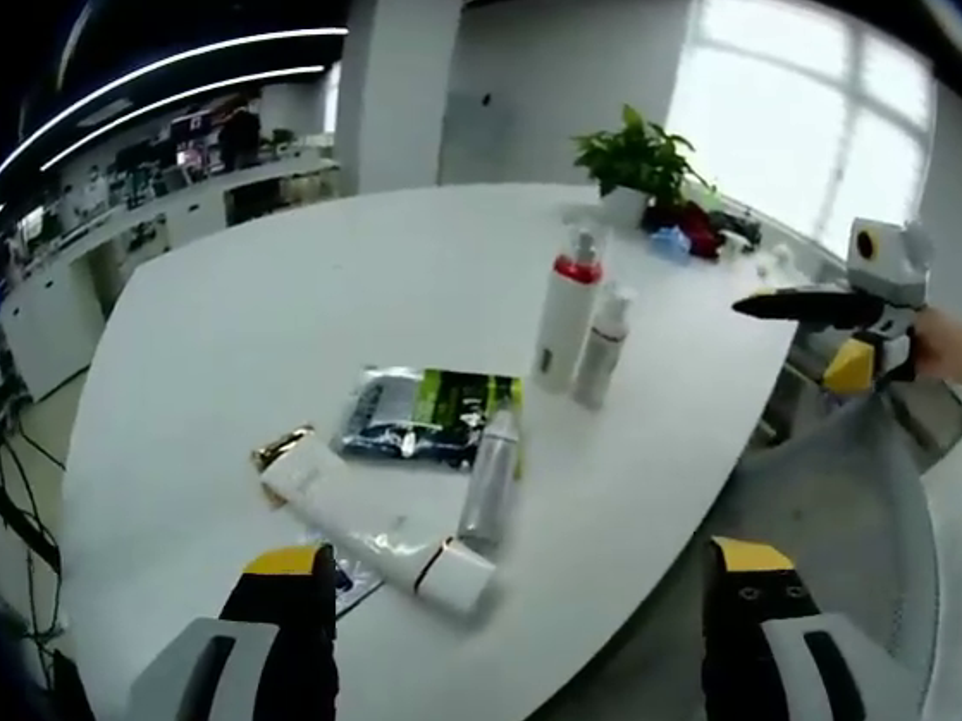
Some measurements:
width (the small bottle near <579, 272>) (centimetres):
4
